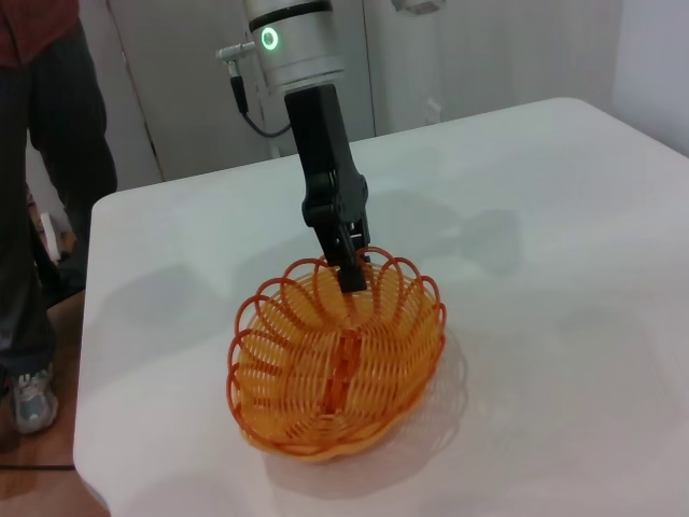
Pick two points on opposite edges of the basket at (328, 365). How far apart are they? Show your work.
Real span ~ 14.7 cm
Opposite edges: (228, 375), (443, 336)
Span in the image = sqrt((443 - 228)**2 + (375 - 336)**2) = 219 px
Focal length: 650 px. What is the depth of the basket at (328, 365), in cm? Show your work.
Distance = focal length * real span / span in the image = 650 * 14.7 / 219 = 43.6 cm
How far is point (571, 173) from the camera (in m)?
0.692
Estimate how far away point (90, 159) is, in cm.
154.0
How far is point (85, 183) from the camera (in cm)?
157.1
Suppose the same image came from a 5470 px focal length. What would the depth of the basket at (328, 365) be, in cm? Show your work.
Distance = focal length * real span / span in the image = 5470 * 14.7 / 219 = 367.2 cm
